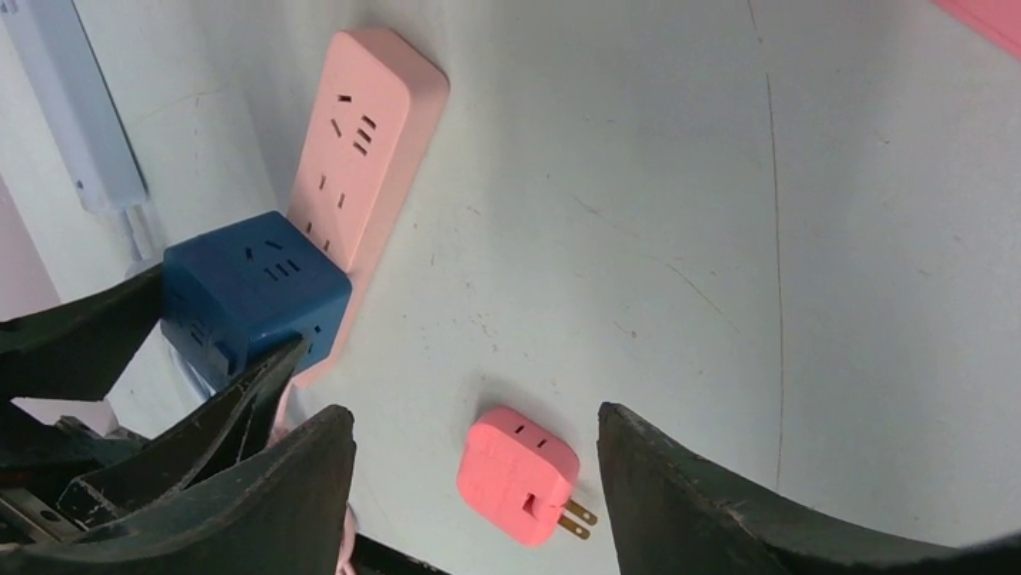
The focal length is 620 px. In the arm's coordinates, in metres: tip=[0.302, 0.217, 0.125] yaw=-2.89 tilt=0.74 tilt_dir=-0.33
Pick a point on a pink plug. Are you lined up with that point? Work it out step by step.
Pink plug: at (519, 465)
Going straight down, the gripper lands at: (660, 275)
Gap right in the image ≈ -0.050 m
Gap up in the image ≈ -0.106 m
Image right, in the arm's axes = (cos(yaw), sin(yaw)) = (cos(-2.89), sin(-2.89)) = (-0.969, -0.249)
Image up, in the arm's axes = (-sin(yaw), cos(yaw)) = (0.249, -0.969)
Move = gap right · image right + gap up · image up = -0.050 · (-0.969, -0.249) + (-0.106) · (0.249, -0.969) = (0.022, 0.115) m
New position = tip + move = (0.302, 0.217) + (0.022, 0.115) = (0.324, 0.332) m
Distance to move = √(0.022² + 0.115²) = 0.117 m
Lined up (within 0.02 m)? 0.117 ≥ 0.02, so no
